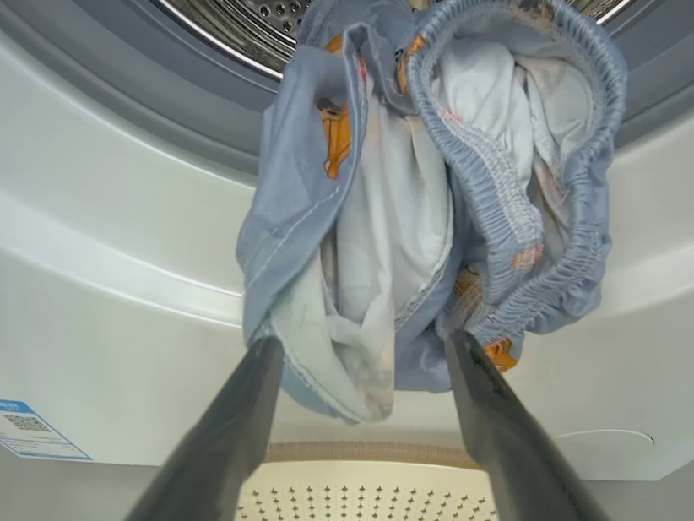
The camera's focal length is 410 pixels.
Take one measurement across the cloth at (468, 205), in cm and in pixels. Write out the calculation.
Real span ≈ 11.4 cm
Endpoints: (259, 184), (607, 220)
Span in pixels = sqrt((607 - 259)^2 + (220 - 184)^2) = 350 px
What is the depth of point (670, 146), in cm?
15.3
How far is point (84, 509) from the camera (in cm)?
35.5
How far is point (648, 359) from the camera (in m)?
0.222
